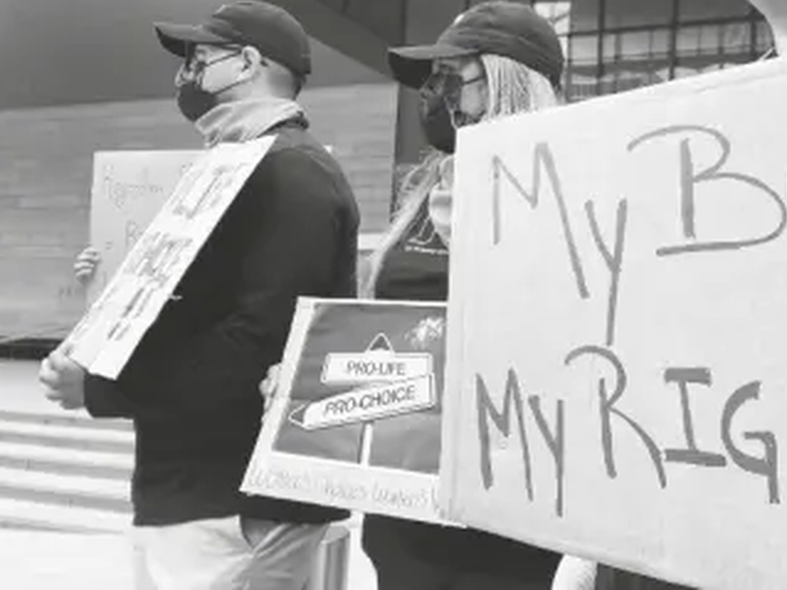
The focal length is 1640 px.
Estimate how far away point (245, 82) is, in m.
2.919
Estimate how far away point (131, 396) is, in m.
2.574
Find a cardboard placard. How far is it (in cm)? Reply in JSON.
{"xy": [161, 257], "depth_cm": 252.3}
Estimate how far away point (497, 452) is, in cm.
164.8
